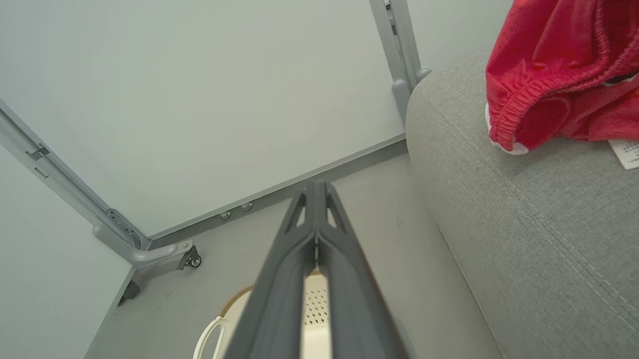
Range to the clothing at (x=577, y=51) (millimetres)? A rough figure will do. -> 205
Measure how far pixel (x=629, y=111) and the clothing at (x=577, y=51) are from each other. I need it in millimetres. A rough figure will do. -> 55
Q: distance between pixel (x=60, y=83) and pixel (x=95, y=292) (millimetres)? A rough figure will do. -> 550
